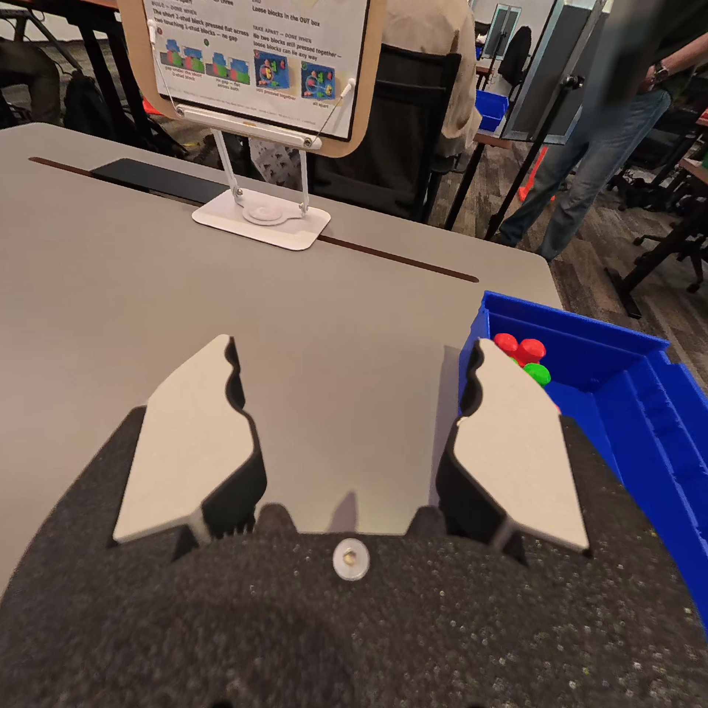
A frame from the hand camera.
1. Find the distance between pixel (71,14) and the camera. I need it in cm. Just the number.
153.1
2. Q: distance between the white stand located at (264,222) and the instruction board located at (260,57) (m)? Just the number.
0.222
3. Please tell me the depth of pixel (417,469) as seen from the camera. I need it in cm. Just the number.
30.5
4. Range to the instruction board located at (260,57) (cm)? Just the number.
39.0
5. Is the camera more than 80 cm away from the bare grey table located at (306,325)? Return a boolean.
false
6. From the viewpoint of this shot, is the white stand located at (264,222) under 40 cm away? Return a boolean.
false
